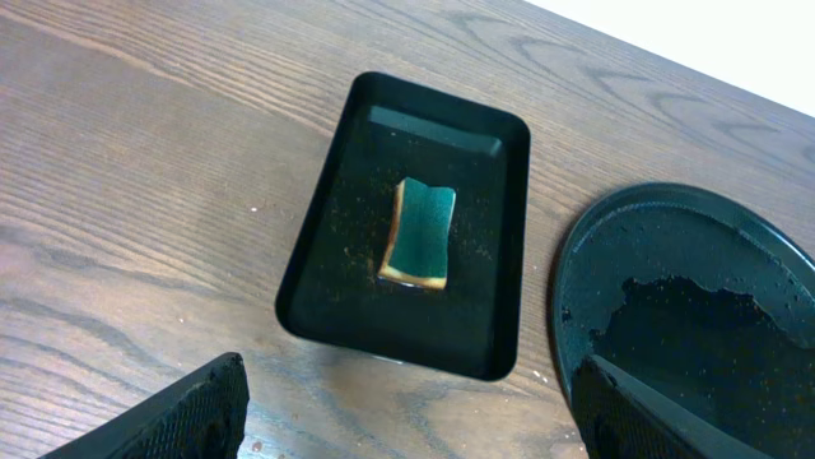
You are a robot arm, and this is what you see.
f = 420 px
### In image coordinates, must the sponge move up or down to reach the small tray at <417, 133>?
up

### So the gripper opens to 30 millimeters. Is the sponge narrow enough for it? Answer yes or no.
No

